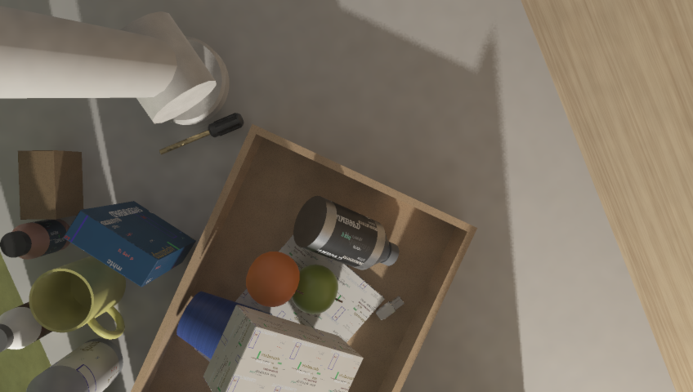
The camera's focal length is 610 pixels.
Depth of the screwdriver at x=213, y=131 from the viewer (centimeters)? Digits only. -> 79.1
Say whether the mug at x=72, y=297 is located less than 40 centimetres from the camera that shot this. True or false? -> False.
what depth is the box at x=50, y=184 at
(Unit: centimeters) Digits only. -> 73.0
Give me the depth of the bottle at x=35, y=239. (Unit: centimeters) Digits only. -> 72.8
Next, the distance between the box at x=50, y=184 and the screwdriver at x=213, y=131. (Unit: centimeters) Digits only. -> 20.4
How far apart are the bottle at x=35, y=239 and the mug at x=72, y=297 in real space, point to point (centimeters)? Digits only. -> 11.6
